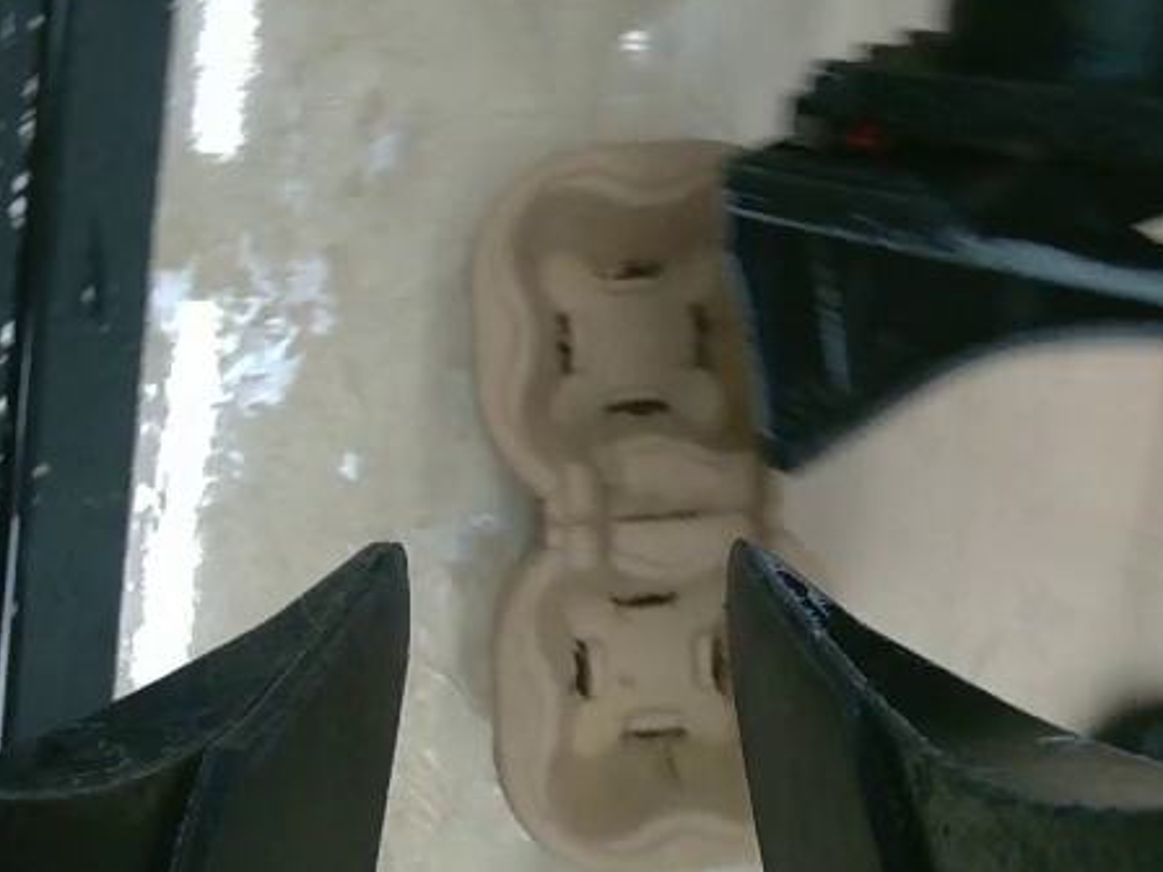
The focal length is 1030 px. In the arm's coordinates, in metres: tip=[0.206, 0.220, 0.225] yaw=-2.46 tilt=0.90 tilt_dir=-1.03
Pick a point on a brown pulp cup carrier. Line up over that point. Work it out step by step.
Brown pulp cup carrier: pixel (611, 341)
Where the gripper would land: (465, 497)
Offset right in the image ≈ 0.044 m
Offset up in the image ≈ 0.052 m
Image right, in the arm's axes = (cos(yaw), sin(yaw)) = (cos(-2.46), sin(-2.46)) = (-0.777, -0.630)
Image up, in the arm's axes = (-sin(yaw), cos(yaw)) = (0.630, -0.777)
Move = offset right × image right + offset up × image up = 0.044 × (-0.777, -0.630) + 0.052 × (0.630, -0.777) = (-0.001, -0.068) m
New position = tip + move = (0.206, 0.220) + (-0.001, -0.068) = (0.205, 0.152) m
Length of the move = √((-0.001)² + (-0.068)²) = 0.068 m
Lined up before moving (within 0.02 m)? 0.068 ≥ 0.02, so no
